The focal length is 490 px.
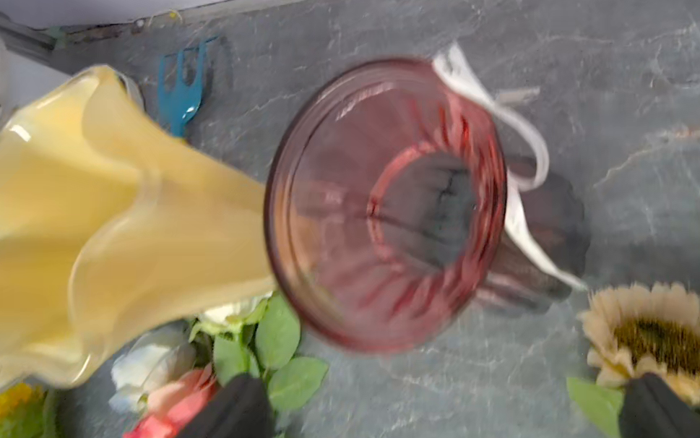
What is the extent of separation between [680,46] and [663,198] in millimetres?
103

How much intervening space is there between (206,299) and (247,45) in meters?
0.313

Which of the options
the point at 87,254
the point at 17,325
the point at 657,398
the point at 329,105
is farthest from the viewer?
the point at 17,325

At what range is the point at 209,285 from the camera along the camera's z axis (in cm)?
30.4

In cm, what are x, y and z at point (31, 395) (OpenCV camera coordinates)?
(-31.5, 15.8, 60.4)

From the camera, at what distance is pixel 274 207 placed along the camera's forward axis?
7.86 inches

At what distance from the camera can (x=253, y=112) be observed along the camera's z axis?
51.5cm

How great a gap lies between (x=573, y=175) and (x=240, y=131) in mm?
336

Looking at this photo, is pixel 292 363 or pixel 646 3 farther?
pixel 292 363

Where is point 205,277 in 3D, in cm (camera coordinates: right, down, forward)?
(-7.6, 2.7, 29.8)

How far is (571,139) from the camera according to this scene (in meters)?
0.336

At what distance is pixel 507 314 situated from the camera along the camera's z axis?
35.5 cm

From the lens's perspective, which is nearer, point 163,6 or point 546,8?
point 546,8

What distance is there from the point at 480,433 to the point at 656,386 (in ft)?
0.979

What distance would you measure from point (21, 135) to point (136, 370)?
241 mm

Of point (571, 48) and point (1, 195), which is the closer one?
point (1, 195)

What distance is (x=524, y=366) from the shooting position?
0.346 m

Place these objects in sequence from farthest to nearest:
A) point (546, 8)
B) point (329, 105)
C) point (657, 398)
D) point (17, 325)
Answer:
point (546, 8)
point (17, 325)
point (329, 105)
point (657, 398)

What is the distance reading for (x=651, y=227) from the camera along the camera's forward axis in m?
0.304

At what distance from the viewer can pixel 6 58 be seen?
0.506m

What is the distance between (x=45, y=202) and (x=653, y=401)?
31.5cm

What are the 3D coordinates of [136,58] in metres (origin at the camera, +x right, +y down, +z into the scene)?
(-0.256, -0.189, 0.632)

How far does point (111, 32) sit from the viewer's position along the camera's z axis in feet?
2.198
